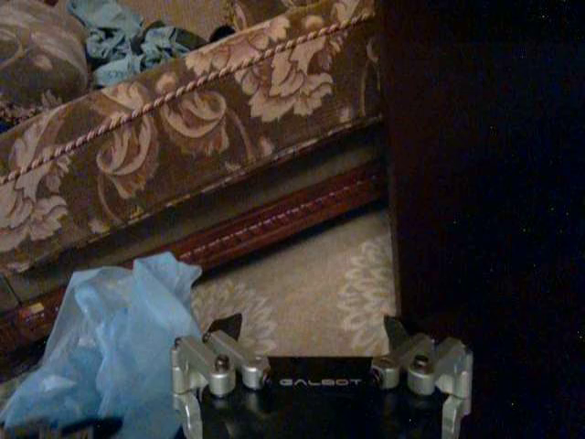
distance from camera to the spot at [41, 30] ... 84.4 centimetres.
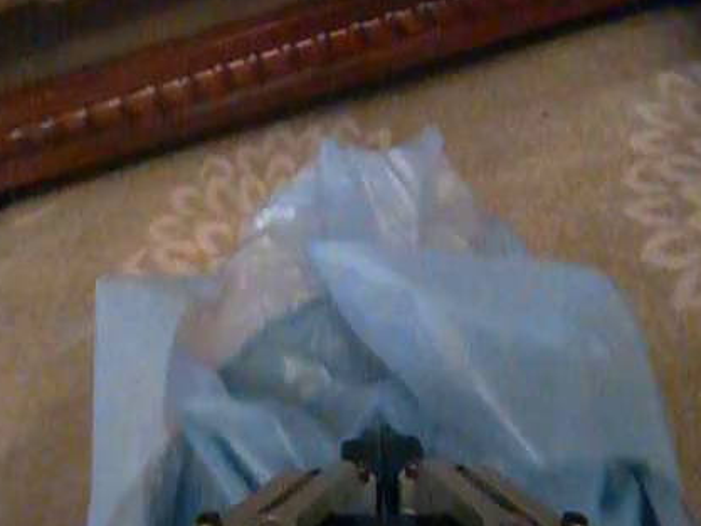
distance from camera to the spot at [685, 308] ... 54.7 centimetres.
